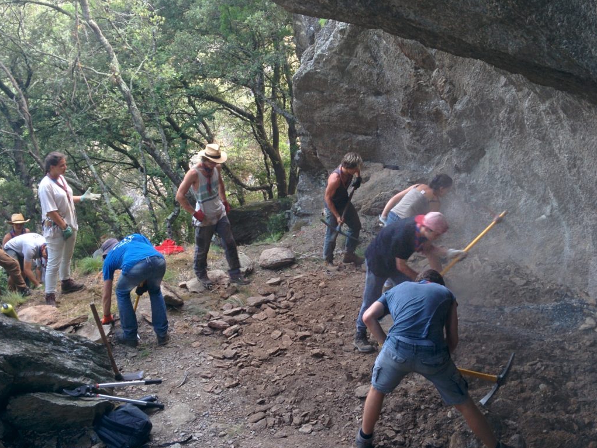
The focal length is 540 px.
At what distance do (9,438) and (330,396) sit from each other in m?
2.60

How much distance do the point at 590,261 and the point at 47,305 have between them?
634cm

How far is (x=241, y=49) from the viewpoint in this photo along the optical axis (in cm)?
1392

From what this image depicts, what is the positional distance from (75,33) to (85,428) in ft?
33.2

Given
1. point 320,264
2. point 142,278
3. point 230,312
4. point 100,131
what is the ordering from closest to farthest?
point 142,278 → point 230,312 → point 320,264 → point 100,131

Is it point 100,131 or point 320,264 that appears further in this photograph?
point 100,131

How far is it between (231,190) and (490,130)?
546 inches

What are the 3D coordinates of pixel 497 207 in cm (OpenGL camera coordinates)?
(262, 22, -707)

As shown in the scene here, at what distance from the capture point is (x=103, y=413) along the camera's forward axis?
4424 mm

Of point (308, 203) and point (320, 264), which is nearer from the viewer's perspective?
point (320, 264)

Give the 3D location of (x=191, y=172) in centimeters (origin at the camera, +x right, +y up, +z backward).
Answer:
(-130, 62, -657)

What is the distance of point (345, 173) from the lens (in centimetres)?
692

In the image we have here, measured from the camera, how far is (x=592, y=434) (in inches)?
159

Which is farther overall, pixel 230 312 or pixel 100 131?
pixel 100 131

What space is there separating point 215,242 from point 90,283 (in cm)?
458

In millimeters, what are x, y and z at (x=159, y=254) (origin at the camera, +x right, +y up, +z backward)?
(-1457, -316, -5683)

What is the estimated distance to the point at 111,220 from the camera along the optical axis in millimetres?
13831

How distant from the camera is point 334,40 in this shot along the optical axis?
9047 mm

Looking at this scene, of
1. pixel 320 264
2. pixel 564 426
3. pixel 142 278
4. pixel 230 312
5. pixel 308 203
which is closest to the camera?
pixel 564 426

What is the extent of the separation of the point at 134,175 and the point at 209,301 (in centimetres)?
1399

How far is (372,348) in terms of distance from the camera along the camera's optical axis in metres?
5.41

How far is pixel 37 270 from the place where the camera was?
9308 millimetres

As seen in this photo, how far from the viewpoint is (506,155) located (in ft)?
22.3
